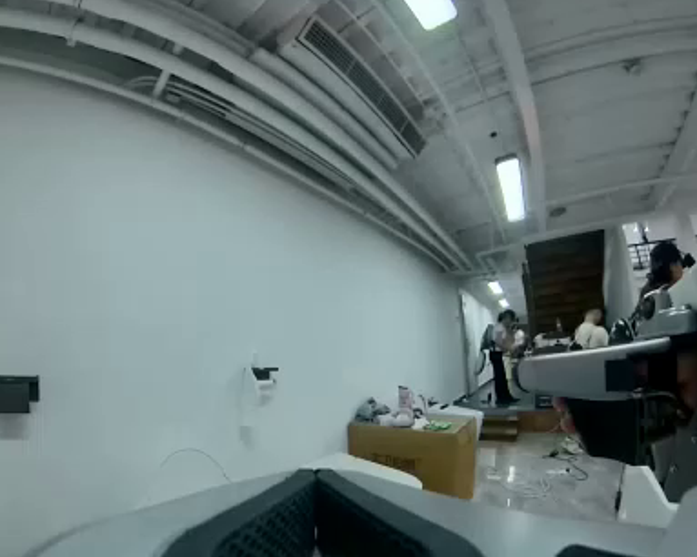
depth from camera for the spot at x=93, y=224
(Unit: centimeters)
Approx. 93.3 cm
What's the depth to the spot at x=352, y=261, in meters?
Approx. 2.448 m
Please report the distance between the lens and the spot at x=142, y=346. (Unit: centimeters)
Approx. 98.0 cm
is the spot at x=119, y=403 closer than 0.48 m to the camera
No
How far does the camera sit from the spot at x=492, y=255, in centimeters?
Approx. 444.7 cm
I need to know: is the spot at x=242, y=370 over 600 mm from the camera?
Yes
